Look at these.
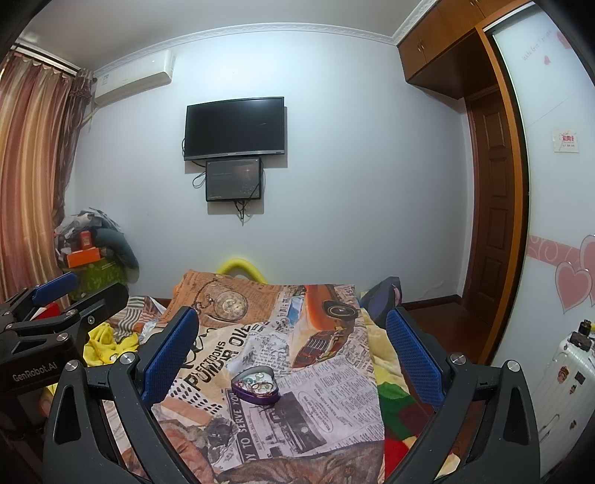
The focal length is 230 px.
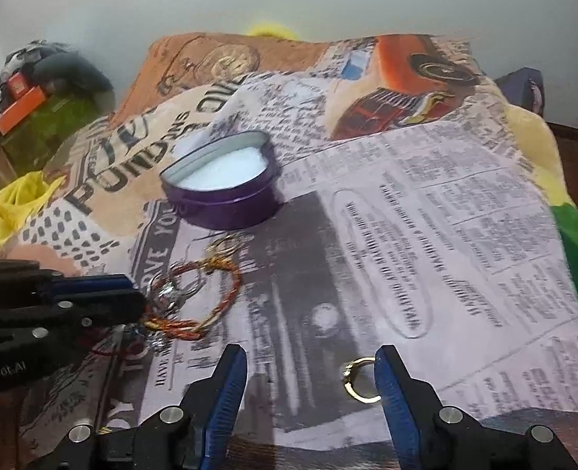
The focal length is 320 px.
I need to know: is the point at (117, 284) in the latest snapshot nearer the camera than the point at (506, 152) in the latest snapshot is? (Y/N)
Y.
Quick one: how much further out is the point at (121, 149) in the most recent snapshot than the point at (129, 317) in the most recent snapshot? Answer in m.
With the point at (129, 317) in the most recent snapshot set to zero depth, the point at (121, 149) in the most recent snapshot sits at 0.2 m.
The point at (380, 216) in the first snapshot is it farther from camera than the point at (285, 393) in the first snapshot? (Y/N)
Y.
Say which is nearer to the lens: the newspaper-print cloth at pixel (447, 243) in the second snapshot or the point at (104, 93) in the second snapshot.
Of the newspaper-print cloth at pixel (447, 243) in the second snapshot and the point at (104, 93) in the second snapshot, nearest the camera position is the newspaper-print cloth at pixel (447, 243) in the second snapshot.
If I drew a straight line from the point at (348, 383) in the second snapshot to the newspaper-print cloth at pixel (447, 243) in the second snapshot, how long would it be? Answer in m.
The Euclidean distance from the point at (348, 383) in the second snapshot to the newspaper-print cloth at pixel (447, 243) in the second snapshot measures 0.1 m.
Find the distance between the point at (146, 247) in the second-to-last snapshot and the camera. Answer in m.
The camera sees the point at (146, 247) in the second-to-last snapshot at a depth of 1.6 m.
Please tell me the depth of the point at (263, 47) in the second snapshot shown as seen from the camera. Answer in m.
From where the picture was taken, the point at (263, 47) in the second snapshot shown is about 0.6 m away.
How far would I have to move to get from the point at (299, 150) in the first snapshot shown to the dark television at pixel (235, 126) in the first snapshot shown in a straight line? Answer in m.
The distance separating the point at (299, 150) in the first snapshot shown and the dark television at pixel (235, 126) in the first snapshot shown is roughly 0.5 m.
